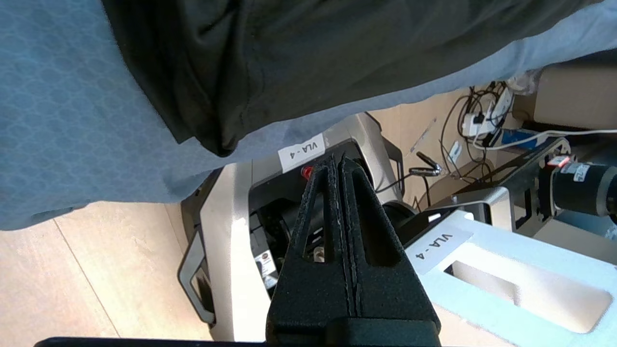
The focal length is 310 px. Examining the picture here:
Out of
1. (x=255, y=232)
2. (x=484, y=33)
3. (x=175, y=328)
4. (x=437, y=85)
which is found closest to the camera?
(x=484, y=33)

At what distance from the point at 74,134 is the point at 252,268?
52.3cm

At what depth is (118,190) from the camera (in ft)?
0.59

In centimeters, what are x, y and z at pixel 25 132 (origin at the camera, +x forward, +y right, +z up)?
(13.5, -12.2, 1.9)

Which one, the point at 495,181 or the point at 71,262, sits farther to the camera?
the point at 71,262

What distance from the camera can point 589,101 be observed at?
1236 millimetres

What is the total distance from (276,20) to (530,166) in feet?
1.84

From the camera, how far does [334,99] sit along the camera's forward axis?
191 mm

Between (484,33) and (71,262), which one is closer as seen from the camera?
(484,33)

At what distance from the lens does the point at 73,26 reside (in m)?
0.12

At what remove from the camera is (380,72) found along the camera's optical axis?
0.20 metres

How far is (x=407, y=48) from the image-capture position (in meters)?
0.18

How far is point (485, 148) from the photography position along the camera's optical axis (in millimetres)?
1404

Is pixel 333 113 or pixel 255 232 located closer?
pixel 333 113

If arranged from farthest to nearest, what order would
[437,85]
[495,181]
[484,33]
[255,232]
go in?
[255,232], [495,181], [437,85], [484,33]

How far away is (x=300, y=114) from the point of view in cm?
18.3

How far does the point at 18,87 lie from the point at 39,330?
79.4 centimetres

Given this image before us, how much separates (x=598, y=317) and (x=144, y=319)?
0.88 meters

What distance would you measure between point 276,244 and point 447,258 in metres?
0.41

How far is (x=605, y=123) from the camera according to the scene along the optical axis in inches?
47.90

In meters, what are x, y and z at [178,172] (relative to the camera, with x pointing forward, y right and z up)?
(0.200, -0.083, 0.003)

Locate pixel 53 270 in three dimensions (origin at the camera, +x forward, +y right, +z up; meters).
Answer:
(0.646, -0.527, -0.193)

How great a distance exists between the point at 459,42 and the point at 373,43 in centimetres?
10.9
